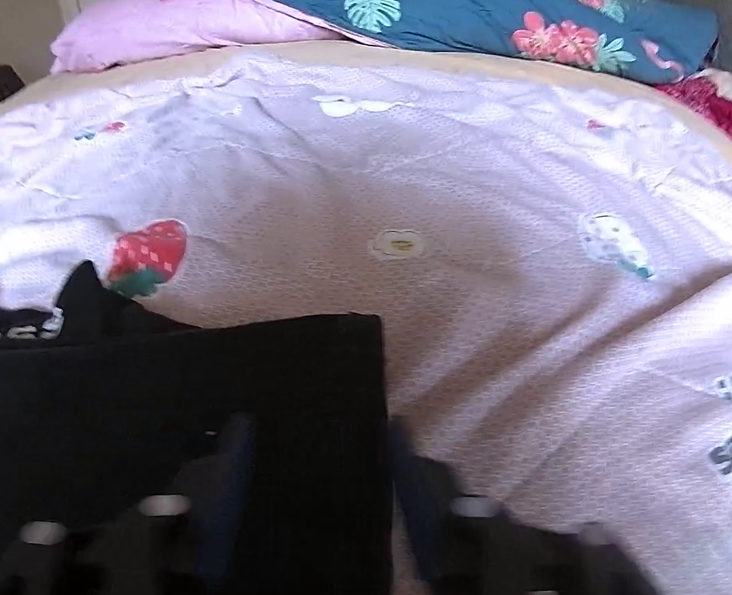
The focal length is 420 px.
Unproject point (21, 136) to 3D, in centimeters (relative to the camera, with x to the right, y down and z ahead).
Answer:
(-43.9, -22.3, 37.6)

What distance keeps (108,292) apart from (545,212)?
0.871ft

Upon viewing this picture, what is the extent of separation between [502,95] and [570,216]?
0.226 metres

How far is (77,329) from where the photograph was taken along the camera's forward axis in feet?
0.547

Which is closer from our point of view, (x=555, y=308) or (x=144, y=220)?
(x=555, y=308)

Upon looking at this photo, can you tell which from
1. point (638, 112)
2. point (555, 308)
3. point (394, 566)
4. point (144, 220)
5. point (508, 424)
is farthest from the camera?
point (638, 112)

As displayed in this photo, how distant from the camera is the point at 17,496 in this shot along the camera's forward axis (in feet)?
0.329

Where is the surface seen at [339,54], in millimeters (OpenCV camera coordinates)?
(-34, -417, 628)

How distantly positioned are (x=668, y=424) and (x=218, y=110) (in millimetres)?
457

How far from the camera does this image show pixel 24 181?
303mm

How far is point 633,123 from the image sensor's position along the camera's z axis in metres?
0.409

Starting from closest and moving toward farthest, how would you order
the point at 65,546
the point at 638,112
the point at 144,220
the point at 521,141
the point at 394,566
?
the point at 65,546, the point at 394,566, the point at 144,220, the point at 521,141, the point at 638,112

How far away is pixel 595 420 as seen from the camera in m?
0.149

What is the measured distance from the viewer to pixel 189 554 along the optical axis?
2.27 inches

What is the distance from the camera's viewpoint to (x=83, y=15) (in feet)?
2.479

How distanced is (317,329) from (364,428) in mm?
45

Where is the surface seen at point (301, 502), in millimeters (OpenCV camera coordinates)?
(-18, 60, 111)

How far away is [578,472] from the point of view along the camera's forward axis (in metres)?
0.135

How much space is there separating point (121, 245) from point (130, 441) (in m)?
0.150

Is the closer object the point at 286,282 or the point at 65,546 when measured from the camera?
the point at 65,546

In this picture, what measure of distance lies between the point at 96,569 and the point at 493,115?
1.350ft

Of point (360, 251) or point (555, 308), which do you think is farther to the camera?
point (360, 251)

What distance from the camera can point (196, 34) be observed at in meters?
0.770
